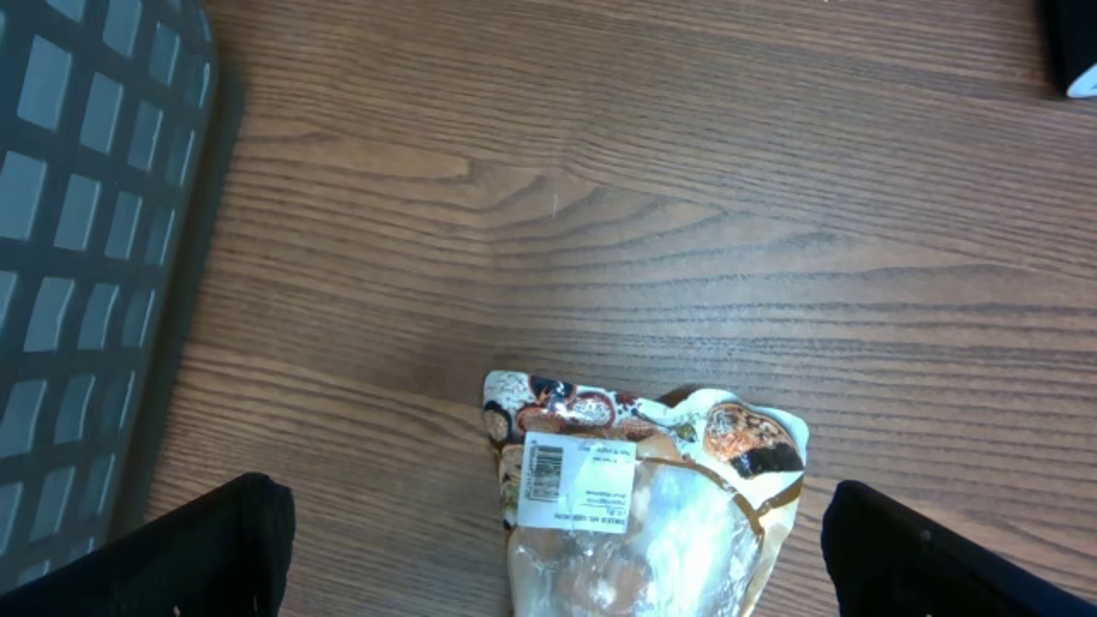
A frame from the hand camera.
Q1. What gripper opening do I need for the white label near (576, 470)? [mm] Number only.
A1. 48

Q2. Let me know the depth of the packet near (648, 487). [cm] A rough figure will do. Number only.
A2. 25

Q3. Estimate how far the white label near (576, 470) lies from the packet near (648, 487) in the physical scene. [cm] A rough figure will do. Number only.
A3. 3

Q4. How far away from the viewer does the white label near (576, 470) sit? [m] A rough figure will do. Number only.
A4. 0.24

